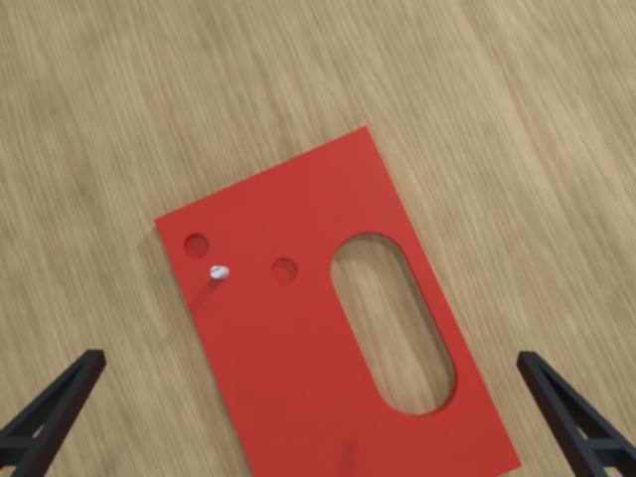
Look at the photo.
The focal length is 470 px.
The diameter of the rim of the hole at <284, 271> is 1.4 cm.
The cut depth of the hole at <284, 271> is 0.3 cm.
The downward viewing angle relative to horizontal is 83°.
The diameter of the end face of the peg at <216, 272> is 0.6 cm.
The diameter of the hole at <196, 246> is 1.4 cm.
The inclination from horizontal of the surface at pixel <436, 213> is 0°.
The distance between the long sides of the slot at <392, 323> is 4.1 cm.
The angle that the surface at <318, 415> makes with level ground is 0°.
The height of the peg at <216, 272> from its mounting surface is 1.3 cm.
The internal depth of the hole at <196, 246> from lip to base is 0.5 cm.
